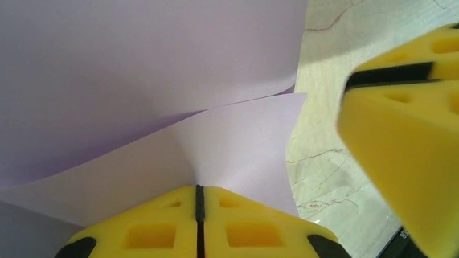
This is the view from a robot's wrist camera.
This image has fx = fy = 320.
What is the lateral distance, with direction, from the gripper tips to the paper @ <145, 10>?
1.2cm left
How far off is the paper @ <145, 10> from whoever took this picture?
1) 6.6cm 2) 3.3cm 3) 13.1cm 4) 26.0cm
1
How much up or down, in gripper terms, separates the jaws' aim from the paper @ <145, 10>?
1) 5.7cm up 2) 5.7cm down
1
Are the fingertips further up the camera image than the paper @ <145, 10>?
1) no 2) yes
1
